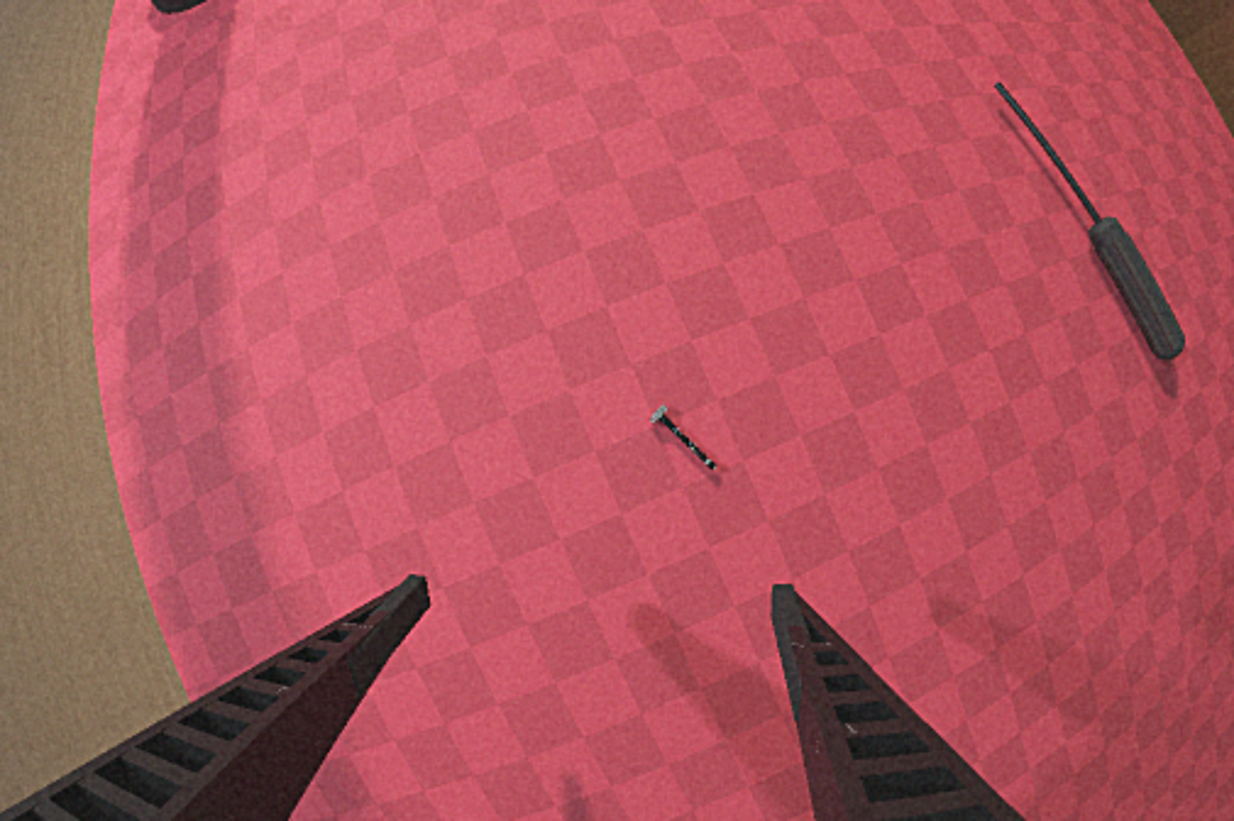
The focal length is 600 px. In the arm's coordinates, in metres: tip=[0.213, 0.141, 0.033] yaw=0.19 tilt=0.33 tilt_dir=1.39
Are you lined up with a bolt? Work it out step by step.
Bolt: pixel (673, 428)
Going straight down, the gripper lands at: (601, 562)
Error right in the picture ≈ 0.024 m
Error up in the picture ≈ 0.043 m
Picture right, in the arm's axes = (cos(yaw), sin(yaw)) = (cos(0.19), sin(0.19)) = (0.982, 0.189)
Picture up, in the arm's axes = (-sin(yaw), cos(yaw)) = (-0.189, 0.982)
Move = error right × picture right + error up × picture up = 0.024 × (0.982, 0.189) + 0.043 × (-0.189, 0.982) = (0.015, 0.047) m
New position = tip + move = (0.213, 0.141) + (0.015, 0.047) = (0.228, 0.188) m
Length of the move = √(0.015² + 0.047²) = 0.049 m
Lined up (within 0.02 m)? 0.049 ≥ 0.02, so no
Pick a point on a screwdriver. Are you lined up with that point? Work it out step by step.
Screwdriver: pixel (1120, 262)
Going straight down, the gripper lands at: (601, 562)
Error right in the picture ≈ 0.222 m
Error up in the picture ≈ 0.121 m
Picture right, in the arm's axes = (cos(yaw), sin(yaw)) = (cos(0.19), sin(0.19)) = (0.982, 0.189)
Picture up, in the arm's axes = (-sin(yaw), cos(yaw)) = (-0.189, 0.982)
Move = error right × picture right + error up × picture up = 0.222 × (0.982, 0.189) + 0.121 × (-0.189, 0.982) = (0.195, 0.161) m
New position = tip + move = (0.213, 0.141) + (0.195, 0.161) = (0.408, 0.302) m
Length of the move = √(0.195² + 0.161²) = 0.253 m
Lined up (within 0.02 m)? 0.253 ≥ 0.02, so no
